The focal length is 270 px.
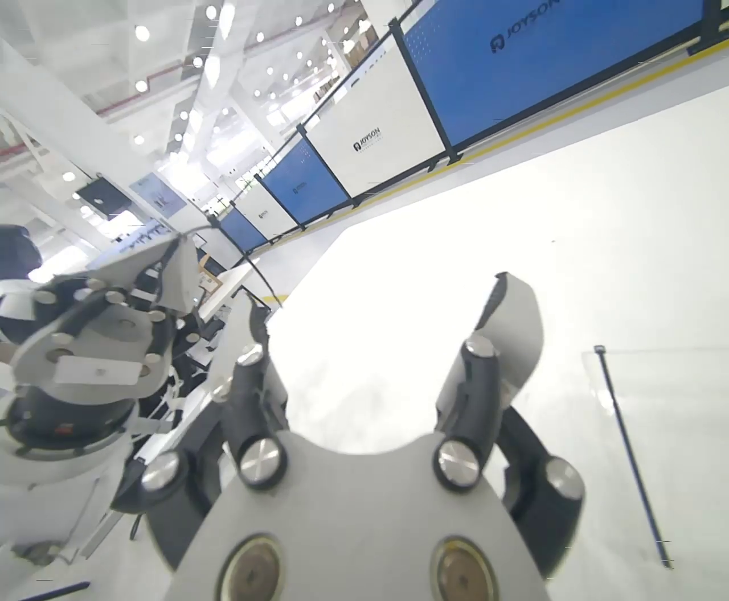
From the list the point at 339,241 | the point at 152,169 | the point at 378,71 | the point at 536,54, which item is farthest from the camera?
the point at 152,169

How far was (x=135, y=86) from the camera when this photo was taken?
4744mm

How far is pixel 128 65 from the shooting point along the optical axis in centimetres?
460.4

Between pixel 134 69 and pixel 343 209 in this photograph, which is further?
pixel 134 69

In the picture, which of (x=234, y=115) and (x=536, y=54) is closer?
(x=536, y=54)

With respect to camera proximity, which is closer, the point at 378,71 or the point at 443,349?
the point at 443,349

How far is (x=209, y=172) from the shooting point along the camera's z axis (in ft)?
19.149

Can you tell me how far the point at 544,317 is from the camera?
8.98 inches

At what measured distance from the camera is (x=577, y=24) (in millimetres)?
1483

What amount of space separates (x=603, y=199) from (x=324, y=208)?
10.464 ft

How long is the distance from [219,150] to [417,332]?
23.567 ft

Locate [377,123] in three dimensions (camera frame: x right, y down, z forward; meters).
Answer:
(0.077, -1.507, 2.348)

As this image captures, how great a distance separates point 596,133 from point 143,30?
7.177 meters

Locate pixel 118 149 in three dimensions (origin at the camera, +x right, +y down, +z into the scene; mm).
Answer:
(-3867, -2135, 3880)

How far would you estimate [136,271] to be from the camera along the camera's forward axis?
154 mm

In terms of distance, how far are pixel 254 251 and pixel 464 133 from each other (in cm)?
370.7

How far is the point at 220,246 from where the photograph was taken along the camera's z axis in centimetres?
418.6

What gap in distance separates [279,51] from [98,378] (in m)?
7.244

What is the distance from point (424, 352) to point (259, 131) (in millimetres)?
6948

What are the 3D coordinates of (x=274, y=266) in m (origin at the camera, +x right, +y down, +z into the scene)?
(-1.143, -0.262, 3.123)

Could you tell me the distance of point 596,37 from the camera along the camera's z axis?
4.892 ft

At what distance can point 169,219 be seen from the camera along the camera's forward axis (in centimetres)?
408.4

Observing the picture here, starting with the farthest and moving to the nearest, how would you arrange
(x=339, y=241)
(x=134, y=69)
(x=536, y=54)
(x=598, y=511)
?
(x=134, y=69) → (x=536, y=54) → (x=339, y=241) → (x=598, y=511)
